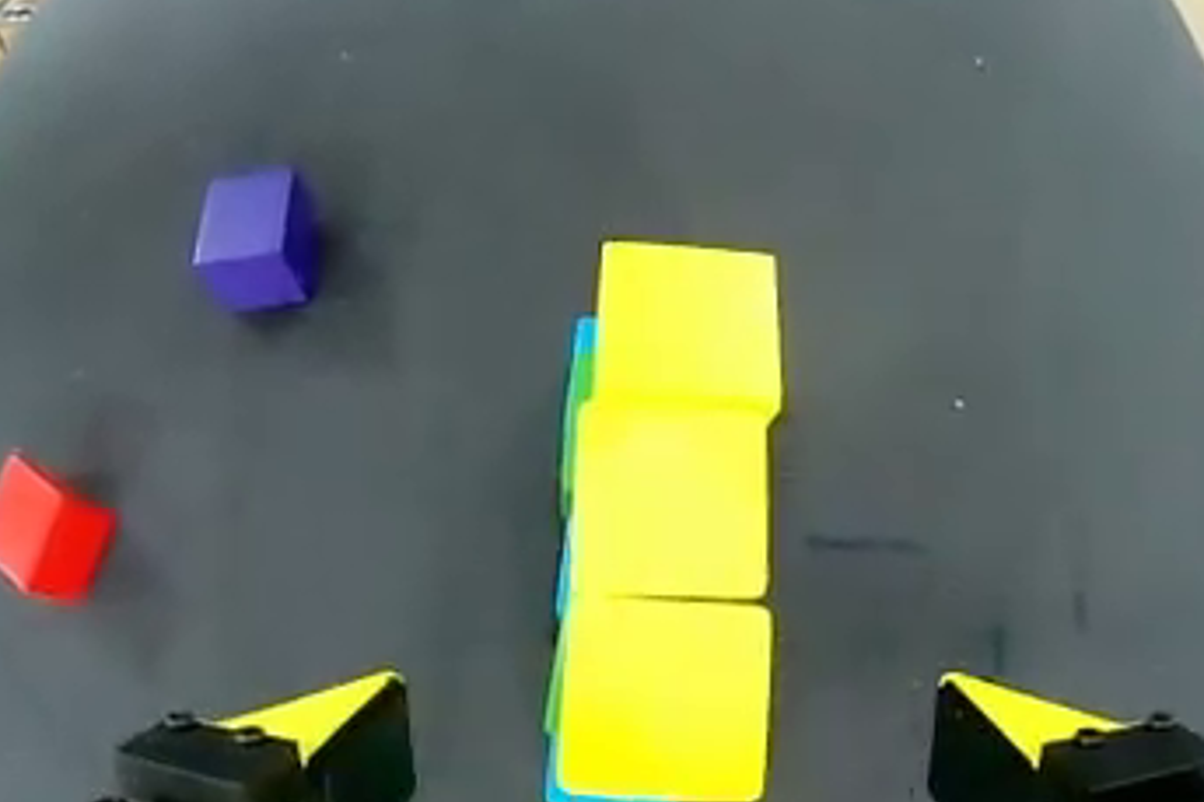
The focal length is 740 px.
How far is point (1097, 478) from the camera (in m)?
0.229
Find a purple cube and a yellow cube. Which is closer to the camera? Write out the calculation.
Purple cube: pixel (260, 232), depth ≈ 17.8 cm
Yellow cube: pixel (663, 695), depth ≈ 10.3 cm
Depths: 10.3 < 17.8
Closer: yellow cube
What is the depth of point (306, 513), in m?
0.185
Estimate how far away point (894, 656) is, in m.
0.199
